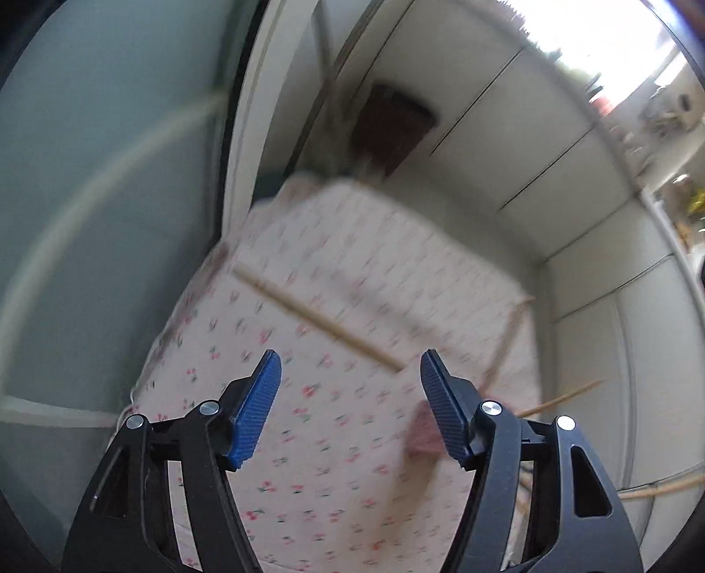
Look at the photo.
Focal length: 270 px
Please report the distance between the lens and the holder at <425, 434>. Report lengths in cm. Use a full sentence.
Relative to the camera, the holder at <425, 434> sits at a depth of 27.1 cm.
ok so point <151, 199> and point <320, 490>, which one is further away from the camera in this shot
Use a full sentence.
In terms of distance to the camera, between point <151, 199> and point <320, 490> the larger belongs to point <320, 490>.
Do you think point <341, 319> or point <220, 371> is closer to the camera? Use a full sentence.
Of point <341, 319> and point <220, 371>, the one in front from the camera's view is point <220, 371>.
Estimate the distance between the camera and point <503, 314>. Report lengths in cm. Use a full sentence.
The depth at point <503, 314> is 48.0 cm.
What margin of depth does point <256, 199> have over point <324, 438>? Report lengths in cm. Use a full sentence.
The range offset of point <256, 199> beyond point <324, 438> is 31.9 cm.
